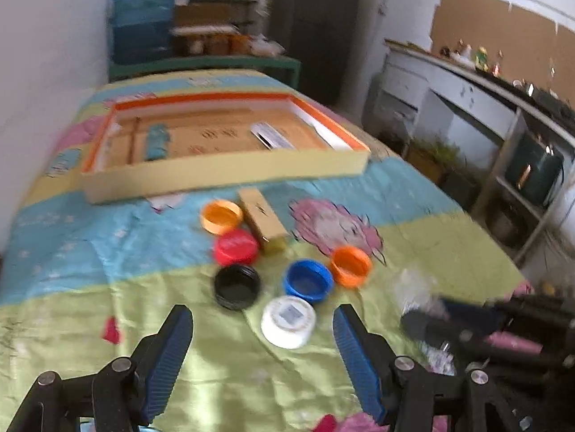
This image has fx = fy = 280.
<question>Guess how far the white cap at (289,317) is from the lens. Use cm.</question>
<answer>14.9 cm</answer>
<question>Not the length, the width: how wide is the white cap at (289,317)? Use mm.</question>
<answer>30 mm</answer>
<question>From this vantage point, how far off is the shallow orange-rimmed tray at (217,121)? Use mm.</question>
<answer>370 mm</answer>
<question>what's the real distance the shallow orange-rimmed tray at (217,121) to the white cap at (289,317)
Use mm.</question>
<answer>317 mm</answer>
